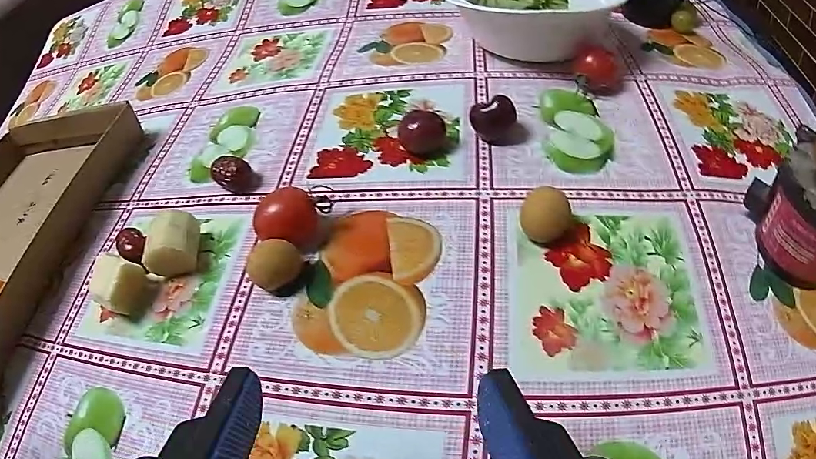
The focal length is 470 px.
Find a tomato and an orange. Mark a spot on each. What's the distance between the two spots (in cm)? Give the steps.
Tomato: at (287, 213), depth ≈ 24.3 cm
Orange: at (416, 244), depth ≈ 24.4 cm
Gap in the image plane ≈ 6.8 cm
Depth gap = 24.4 - 24.3 = 0.1 cm
Total distance = √(gap in the image plane² + depth gap²) = √(6.8² + 0.1²) = 6.8 cm
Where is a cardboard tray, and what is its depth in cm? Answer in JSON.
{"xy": [9, 223], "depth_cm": 33.5}
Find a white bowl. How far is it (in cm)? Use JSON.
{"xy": [527, 35], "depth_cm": 29.0}
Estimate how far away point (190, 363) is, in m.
0.222
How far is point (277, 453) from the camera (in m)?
0.184
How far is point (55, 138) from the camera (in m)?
0.394
